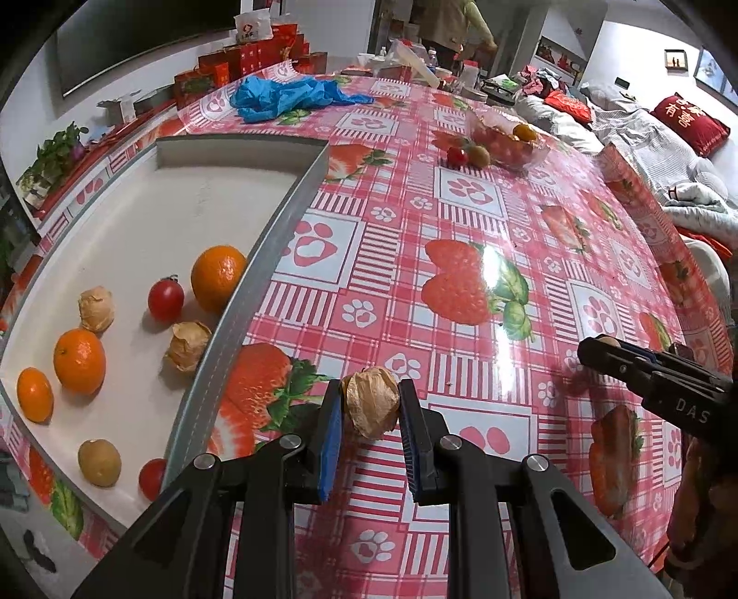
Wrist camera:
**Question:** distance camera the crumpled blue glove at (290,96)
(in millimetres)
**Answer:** Somewhere near 296 mm.

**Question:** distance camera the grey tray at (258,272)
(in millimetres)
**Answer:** Somewhere near 143 mm.

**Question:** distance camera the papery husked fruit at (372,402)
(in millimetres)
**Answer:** Somewhere near 105 mm.

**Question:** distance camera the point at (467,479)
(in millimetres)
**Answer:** Somewhere near 61 mm.

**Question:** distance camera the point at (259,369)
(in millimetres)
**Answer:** Somewhere near 140 mm.

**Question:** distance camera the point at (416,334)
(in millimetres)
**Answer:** Somewhere near 162 mm.

